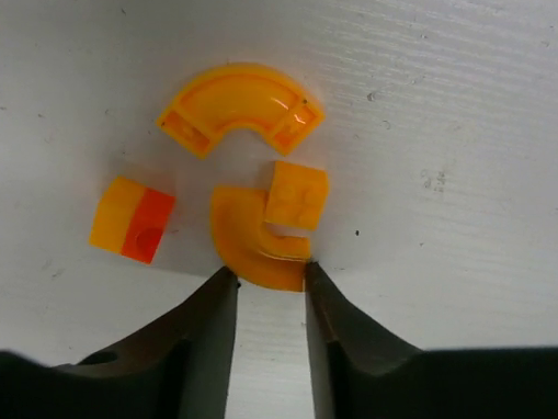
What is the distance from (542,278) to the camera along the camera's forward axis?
150 mm

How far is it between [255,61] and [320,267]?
6.8 cm

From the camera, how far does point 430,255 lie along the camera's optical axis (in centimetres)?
14.5

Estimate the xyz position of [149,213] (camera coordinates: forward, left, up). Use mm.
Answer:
(128, 38, -1)

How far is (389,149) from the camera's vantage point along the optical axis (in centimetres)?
12.6

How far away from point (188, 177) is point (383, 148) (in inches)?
2.31

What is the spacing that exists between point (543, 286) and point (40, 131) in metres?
0.173

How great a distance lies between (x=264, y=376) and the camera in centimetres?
18.0

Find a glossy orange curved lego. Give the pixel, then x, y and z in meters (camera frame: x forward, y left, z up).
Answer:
(250, 241), at (0.140, 0.009, -0.010)

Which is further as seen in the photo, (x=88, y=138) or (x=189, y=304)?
(x=88, y=138)

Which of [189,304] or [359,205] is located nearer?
[189,304]

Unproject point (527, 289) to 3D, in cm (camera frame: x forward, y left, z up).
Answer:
(15.2, -8.9, -2.9)

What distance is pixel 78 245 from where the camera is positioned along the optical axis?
0.478 ft

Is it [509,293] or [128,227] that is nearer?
[128,227]

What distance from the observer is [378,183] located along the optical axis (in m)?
0.132

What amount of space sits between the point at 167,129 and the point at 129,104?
14 mm

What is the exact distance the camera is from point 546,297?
0.154 metres

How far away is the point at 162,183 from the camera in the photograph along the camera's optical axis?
133mm
